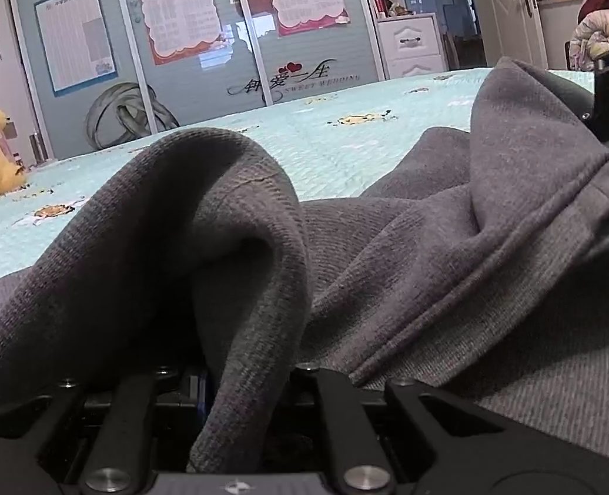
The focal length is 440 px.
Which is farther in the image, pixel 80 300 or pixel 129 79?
pixel 129 79

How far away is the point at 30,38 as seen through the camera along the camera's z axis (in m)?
2.006

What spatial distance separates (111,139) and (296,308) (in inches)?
101.37

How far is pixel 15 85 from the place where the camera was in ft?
6.456

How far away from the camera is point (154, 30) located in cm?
215.6

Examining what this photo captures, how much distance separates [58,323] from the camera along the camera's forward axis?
8.9 centimetres

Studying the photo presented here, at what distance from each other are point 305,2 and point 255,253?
2.512 metres

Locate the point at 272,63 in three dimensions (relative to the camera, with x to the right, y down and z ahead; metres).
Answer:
(-0.157, -1.038, 2.311)

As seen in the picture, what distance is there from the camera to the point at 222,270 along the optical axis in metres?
0.104

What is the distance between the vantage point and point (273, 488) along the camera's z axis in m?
0.060

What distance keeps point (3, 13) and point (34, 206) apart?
2.110m

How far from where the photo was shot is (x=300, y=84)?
2374mm

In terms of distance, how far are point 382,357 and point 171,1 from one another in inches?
100.53

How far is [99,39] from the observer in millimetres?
2104

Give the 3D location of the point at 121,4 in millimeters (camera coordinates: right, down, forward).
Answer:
(-991, -1397, 2055)

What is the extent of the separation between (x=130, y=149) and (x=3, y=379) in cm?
133.2

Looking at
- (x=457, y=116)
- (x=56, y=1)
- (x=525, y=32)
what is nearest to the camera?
(x=457, y=116)

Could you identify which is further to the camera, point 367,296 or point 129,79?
point 129,79

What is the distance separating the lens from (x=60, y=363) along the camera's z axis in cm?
9.1

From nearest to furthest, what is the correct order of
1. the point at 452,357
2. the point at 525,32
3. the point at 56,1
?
the point at 452,357 < the point at 56,1 < the point at 525,32

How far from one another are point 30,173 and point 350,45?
5.980 feet

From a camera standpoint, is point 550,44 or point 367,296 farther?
point 550,44

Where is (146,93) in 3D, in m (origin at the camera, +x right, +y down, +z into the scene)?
(-0.883, -0.886, 2.270)
